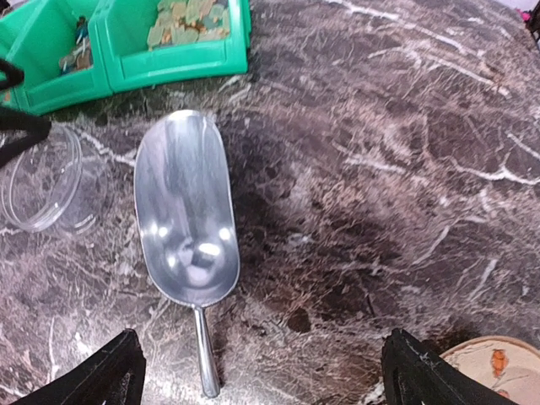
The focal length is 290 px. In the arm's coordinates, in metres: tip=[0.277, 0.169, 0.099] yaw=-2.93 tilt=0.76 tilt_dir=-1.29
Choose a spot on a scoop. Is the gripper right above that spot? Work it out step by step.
Scoop: at (182, 189)
Where the gripper would land: (273, 324)
Offset right in the picture ≈ -0.049 m
Offset up in the picture ≈ 0.079 m
Picture right, in the arm's axes = (cos(yaw), sin(yaw)) = (cos(-2.93), sin(-2.93)) = (-0.978, -0.210)
Picture up, in the arm's axes = (-sin(yaw), cos(yaw)) = (0.210, -0.978)
Move = offset right * picture right + offset up * picture up = -0.049 * (-0.978, -0.210) + 0.079 * (0.210, -0.978) = (0.065, -0.067) m
Target = tip + move = (0.277, 0.169) + (0.065, -0.067) = (0.342, 0.102) m
Distance to move = sqrt(0.065^2 + (-0.067)^2) = 0.093 m
Lined up (within 0.02 m)? 0.093 >= 0.02, so no
